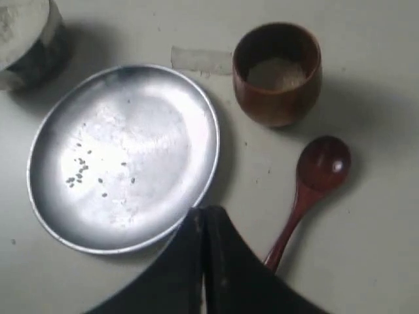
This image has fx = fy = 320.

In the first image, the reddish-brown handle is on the right.
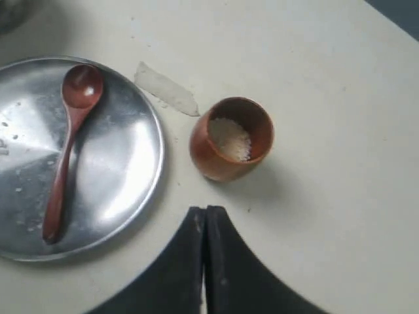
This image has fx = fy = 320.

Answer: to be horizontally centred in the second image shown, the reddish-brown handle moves right.
